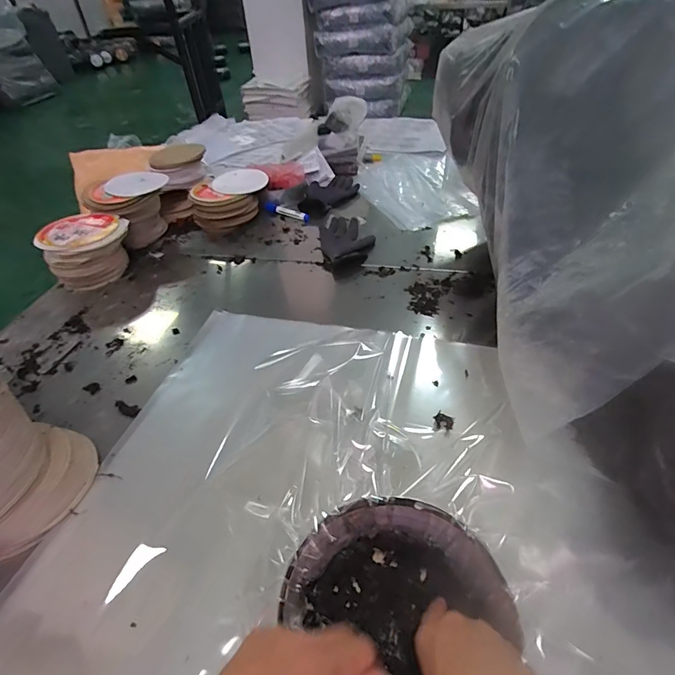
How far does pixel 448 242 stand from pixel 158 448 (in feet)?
2.298

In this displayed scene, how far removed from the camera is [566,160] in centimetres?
50.9

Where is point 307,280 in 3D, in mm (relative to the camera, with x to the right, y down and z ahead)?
(-62, -115, 875)

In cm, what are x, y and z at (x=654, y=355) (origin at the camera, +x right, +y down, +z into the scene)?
(27.1, 1.5, 36.9)

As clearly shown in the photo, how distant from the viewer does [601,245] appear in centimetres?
43.6

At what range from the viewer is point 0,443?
0.431m

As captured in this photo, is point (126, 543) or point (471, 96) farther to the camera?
point (471, 96)

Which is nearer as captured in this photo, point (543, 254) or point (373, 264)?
point (543, 254)

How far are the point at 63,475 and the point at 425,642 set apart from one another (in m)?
0.444

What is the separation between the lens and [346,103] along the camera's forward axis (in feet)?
3.907

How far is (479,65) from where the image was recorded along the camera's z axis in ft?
2.440

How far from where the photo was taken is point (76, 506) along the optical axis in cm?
52.1

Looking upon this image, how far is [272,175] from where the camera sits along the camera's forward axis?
1075 mm

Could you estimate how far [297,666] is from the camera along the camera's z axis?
0.888ft

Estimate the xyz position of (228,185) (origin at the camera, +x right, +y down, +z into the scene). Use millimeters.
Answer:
(-271, -378, 1067)

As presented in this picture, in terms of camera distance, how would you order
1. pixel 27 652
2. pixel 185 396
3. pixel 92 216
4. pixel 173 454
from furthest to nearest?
pixel 92 216 > pixel 185 396 > pixel 173 454 > pixel 27 652

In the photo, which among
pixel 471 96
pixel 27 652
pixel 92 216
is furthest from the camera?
pixel 92 216

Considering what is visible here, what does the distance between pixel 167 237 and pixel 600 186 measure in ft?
2.903

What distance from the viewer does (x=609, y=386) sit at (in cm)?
39.1

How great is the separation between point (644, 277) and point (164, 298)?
2.533 ft

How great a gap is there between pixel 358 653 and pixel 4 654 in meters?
0.358

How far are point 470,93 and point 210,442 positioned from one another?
72.8cm

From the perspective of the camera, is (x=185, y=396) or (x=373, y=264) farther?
(x=373, y=264)
